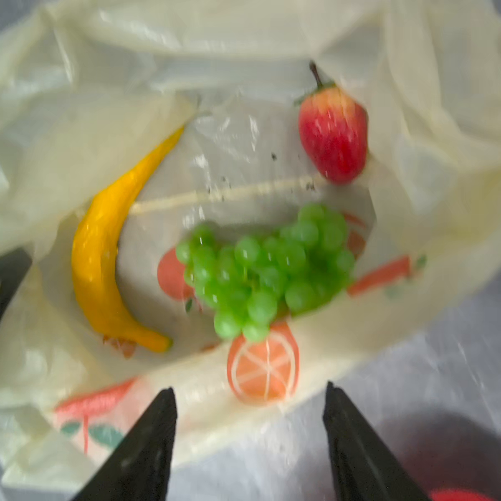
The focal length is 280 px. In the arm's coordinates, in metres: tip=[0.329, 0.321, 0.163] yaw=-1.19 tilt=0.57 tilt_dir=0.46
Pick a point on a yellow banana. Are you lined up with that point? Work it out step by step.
Yellow banana: pixel (109, 317)
Spot straight below the gripper: (249, 346)
Error right in the image ≈ -0.114 m
Error up in the image ≈ 0.008 m
Image right, in the arm's axes = (cos(yaw), sin(yaw)) = (cos(-1.19), sin(-1.19)) = (0.372, -0.928)
Image up, in the arm's axes = (-sin(yaw), cos(yaw)) = (0.928, 0.372)
Move = error right × image right + error up × image up = -0.114 × (0.372, -0.928) + 0.008 × (0.928, 0.372) = (-0.035, 0.109) m
New position = tip + move = (0.329, 0.321) + (-0.035, 0.109) = (0.294, 0.430) m
Distance to move = √((-0.035)² + 0.109²) = 0.114 m
Lined up (within 0.02 m)? 0.114 ≥ 0.02, so no
